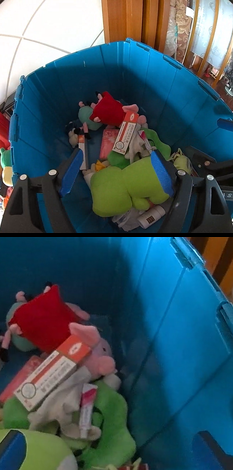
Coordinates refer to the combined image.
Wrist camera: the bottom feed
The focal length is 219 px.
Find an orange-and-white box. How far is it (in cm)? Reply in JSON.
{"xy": [54, 373], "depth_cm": 31.9}
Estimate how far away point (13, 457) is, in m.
0.09
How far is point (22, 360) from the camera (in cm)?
43.5
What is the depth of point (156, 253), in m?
0.24
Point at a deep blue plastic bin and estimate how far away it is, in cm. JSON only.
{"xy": [184, 341], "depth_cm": 20.1}
